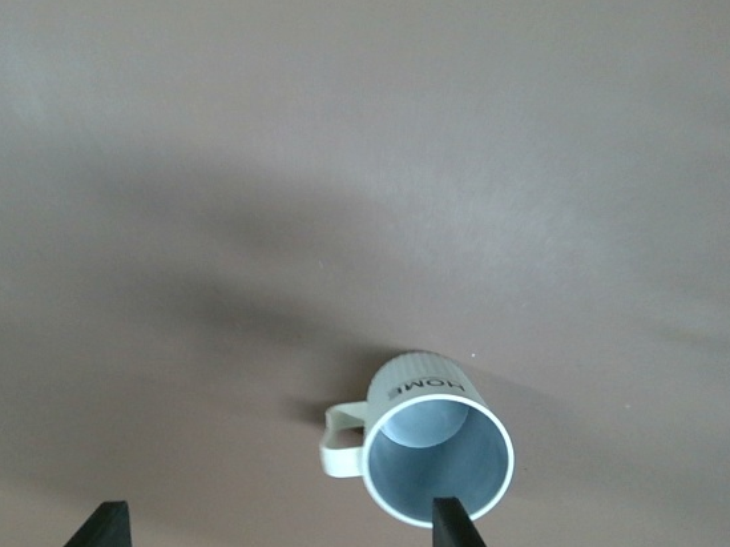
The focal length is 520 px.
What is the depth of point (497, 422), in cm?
28.4
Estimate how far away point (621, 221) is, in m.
0.34
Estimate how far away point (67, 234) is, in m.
0.37
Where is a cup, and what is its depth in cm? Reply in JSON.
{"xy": [434, 443], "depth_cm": 37.6}
